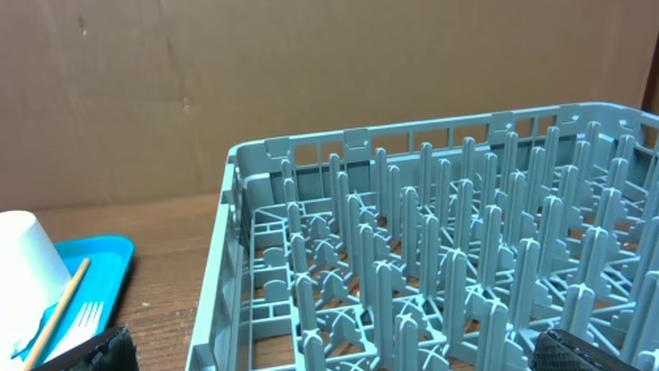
Depth reading at the spot at pixel (x=383, y=169)? Answer: 49.4 centimetres.
Give me the range from the camera to the spot at pixel (x=413, y=21). Answer: 56.2 centimetres.
Which sits closer to the camera, the spot at pixel (x=236, y=361) or the spot at pixel (x=641, y=146), in this frame? Answer: The spot at pixel (x=236, y=361).
The spot at pixel (x=222, y=352) vs the spot at pixel (x=194, y=102), which is nearer the lens? Answer: The spot at pixel (x=222, y=352).
Depth estimate for the spot at pixel (x=435, y=287), please. Answer: 35.4 centimetres.
how far between the spot at pixel (x=413, y=21) and the spot at pixel (x=236, y=361) Answer: 47.5 centimetres.
